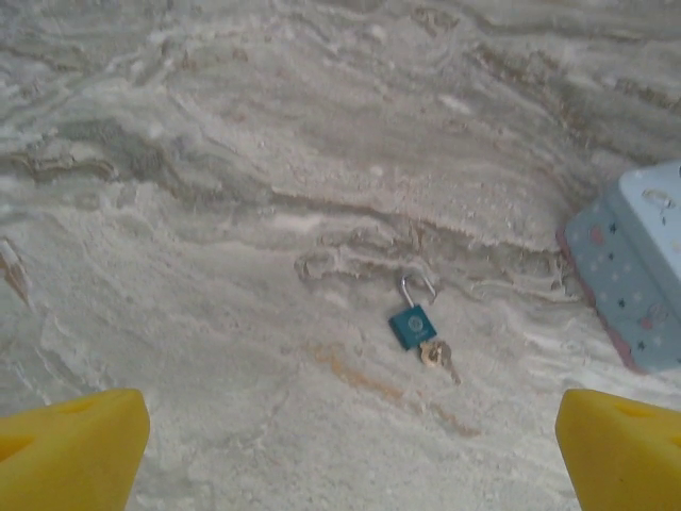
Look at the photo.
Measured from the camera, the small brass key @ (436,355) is 27.5 cm away.
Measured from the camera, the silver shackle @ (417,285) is 29.4 cm away.
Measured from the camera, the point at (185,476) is 22.6 cm away.
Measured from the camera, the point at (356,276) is 29.0 cm away.
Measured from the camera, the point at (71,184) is 28.5 cm away.
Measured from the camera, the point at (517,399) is 27.1 cm away.
